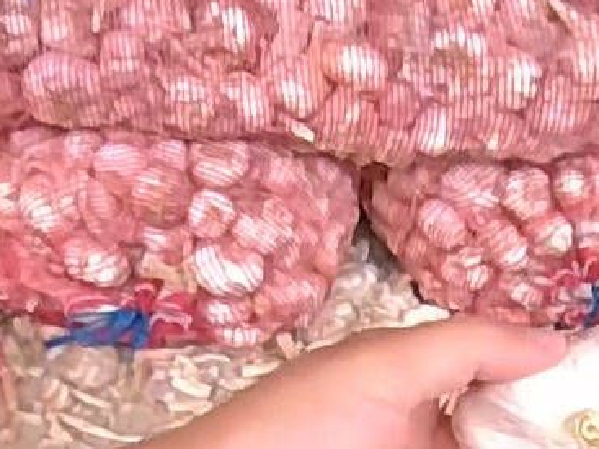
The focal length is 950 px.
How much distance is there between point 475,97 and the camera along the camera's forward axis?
2.542 feet

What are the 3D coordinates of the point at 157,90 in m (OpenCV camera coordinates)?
(-0.111, -0.104, 0.750)

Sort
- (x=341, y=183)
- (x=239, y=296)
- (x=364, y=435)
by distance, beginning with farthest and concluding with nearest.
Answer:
(x=341, y=183)
(x=239, y=296)
(x=364, y=435)

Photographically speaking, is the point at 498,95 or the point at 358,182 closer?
the point at 498,95

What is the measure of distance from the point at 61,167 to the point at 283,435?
1.943 ft

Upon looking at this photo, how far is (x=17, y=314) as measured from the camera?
0.882 meters

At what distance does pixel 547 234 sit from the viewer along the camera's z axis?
862 millimetres

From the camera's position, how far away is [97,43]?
2.415 feet

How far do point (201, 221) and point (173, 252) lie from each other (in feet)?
0.119

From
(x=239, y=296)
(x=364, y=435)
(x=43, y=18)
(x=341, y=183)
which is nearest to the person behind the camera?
(x=364, y=435)

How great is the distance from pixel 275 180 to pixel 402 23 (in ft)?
0.552

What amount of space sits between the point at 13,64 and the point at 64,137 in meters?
0.078

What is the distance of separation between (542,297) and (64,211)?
1.481 feet

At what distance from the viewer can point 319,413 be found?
228 mm

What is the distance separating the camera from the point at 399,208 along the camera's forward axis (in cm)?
92.3

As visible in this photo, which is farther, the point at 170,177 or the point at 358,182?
the point at 358,182

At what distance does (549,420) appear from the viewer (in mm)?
245

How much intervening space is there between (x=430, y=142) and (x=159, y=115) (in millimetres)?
224

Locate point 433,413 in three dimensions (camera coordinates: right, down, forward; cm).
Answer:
(4.0, 5.7, 28.4)

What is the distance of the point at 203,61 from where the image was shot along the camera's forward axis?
74.3 cm

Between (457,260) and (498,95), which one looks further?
(457,260)

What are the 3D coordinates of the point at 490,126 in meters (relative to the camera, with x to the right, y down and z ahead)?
(0.157, -0.080, 0.788)

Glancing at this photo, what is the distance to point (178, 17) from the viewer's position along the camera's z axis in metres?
0.739
